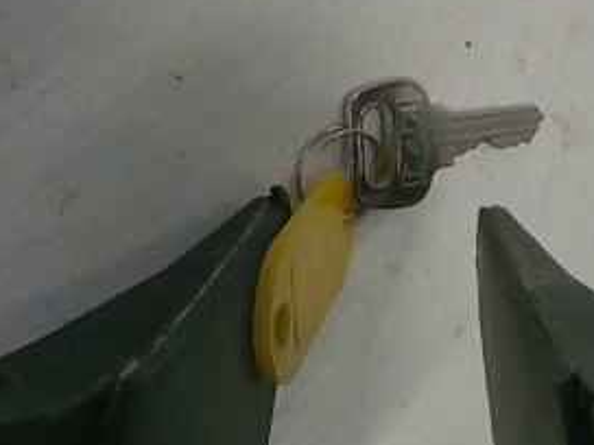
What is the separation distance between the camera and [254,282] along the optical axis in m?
0.125

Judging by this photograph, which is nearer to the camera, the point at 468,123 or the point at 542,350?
the point at 542,350

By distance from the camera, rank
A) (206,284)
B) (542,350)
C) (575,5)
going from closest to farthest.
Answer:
(542,350) → (206,284) → (575,5)

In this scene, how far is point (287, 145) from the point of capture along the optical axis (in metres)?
0.153

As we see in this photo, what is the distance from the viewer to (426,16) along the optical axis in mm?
161

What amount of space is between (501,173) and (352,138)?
1.68 inches

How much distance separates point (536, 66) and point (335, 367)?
0.250 feet

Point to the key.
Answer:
[435,129]

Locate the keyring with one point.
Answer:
(330, 162)

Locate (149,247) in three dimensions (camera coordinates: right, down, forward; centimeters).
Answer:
(-2.4, 0.4, 14.5)

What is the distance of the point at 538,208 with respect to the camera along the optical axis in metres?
0.193

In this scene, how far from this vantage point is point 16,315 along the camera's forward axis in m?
0.137

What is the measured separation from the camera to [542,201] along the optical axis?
19.3 centimetres

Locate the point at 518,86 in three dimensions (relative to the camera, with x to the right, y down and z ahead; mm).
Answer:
(48, -29, 179)

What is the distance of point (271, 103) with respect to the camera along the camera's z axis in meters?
0.149

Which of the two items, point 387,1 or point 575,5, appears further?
point 575,5

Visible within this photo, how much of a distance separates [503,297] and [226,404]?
3.6 centimetres

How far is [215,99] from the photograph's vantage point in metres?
0.143
